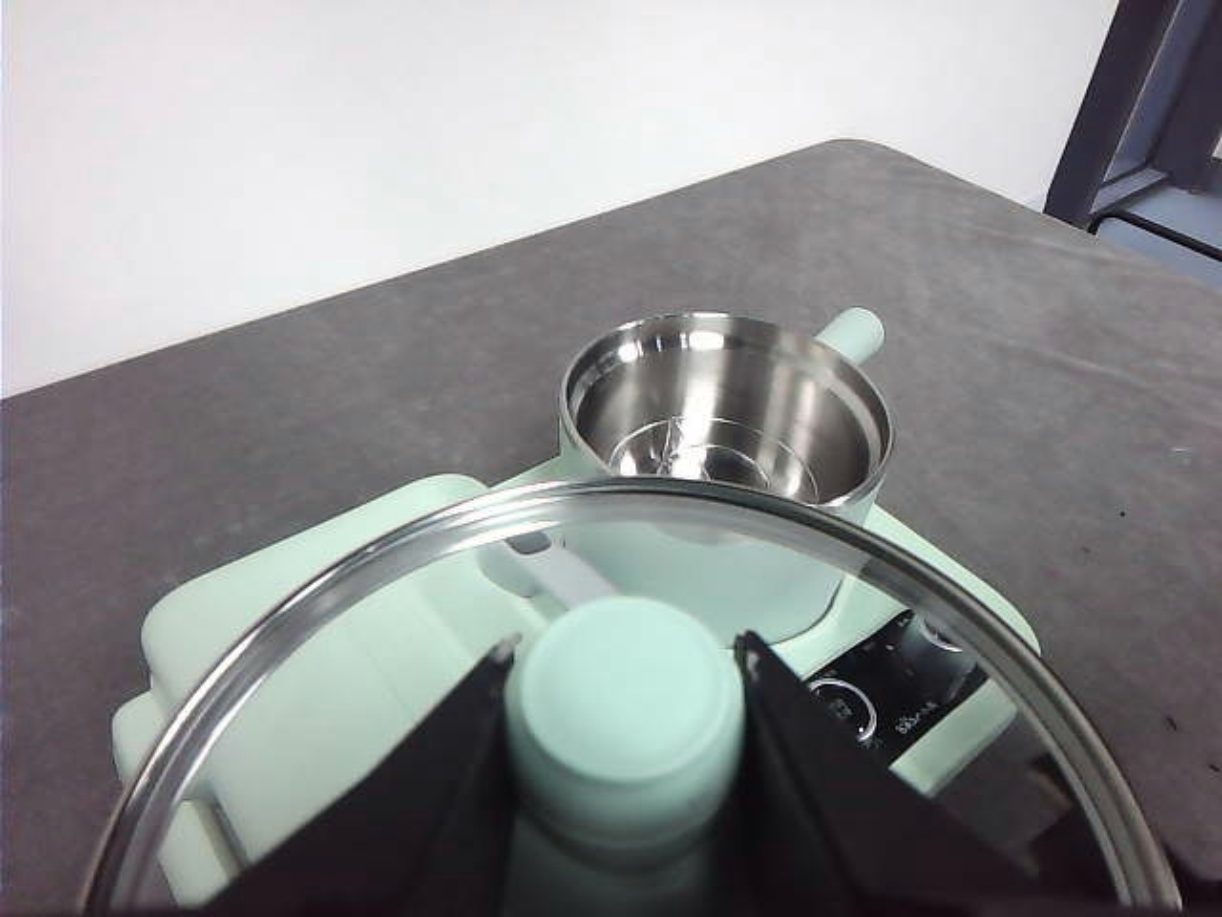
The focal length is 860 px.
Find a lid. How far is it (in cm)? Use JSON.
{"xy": [936, 692], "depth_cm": 39.7}
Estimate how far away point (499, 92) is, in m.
0.716
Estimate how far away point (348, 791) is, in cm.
8.3
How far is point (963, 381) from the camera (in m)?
0.686
